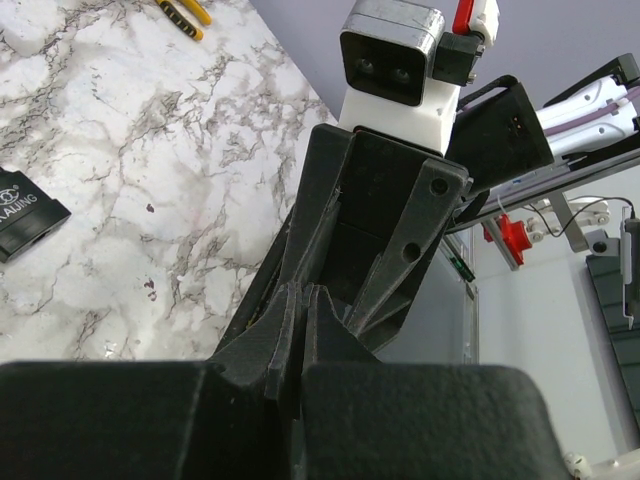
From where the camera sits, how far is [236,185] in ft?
1.64

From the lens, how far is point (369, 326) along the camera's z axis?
18.6cm

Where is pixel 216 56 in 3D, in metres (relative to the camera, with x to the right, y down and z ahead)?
(-0.151, -0.266, 0.550)

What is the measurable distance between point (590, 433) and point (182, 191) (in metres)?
1.75

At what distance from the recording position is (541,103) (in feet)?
2.25

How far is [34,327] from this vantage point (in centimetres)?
28.8

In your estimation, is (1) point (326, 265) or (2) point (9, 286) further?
(2) point (9, 286)

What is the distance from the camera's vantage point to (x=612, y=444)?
4.694ft

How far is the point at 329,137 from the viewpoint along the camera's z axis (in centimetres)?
19.2

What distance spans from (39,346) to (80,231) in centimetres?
9.9

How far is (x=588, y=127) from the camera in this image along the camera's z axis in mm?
365

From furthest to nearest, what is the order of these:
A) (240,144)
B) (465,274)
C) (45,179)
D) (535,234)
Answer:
(535,234) > (465,274) > (240,144) > (45,179)

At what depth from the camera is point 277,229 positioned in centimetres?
53.3

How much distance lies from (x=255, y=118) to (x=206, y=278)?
0.886 feet

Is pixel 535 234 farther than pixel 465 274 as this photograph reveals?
Yes

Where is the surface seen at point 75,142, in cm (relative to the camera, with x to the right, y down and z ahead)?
(-22.8, -9.4, 35.6)

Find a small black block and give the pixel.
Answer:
(25, 222)

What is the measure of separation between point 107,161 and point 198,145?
119mm
